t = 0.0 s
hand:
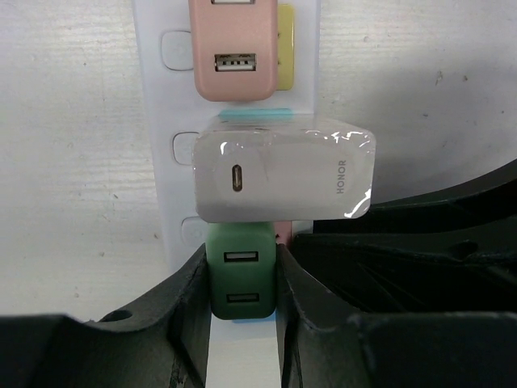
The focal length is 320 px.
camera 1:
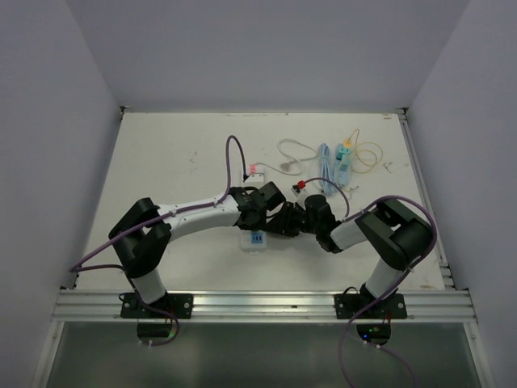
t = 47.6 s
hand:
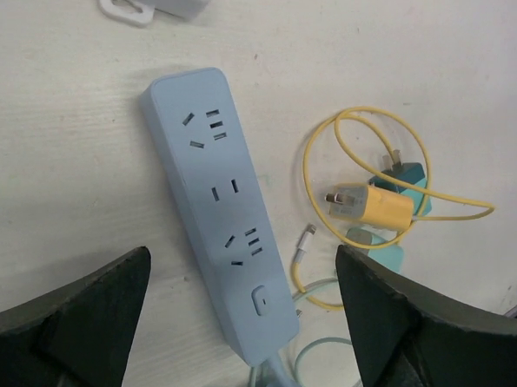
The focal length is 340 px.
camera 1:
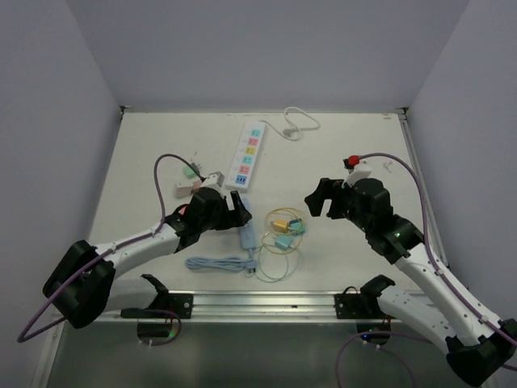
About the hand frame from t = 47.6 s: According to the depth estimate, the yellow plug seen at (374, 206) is 22.7 cm from the camera.
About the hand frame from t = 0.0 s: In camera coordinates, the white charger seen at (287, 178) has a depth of 10.4 cm.
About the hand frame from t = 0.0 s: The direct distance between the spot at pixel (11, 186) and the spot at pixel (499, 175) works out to 24.7 cm.
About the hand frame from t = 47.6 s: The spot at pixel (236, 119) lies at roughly 18.9 cm from the camera.
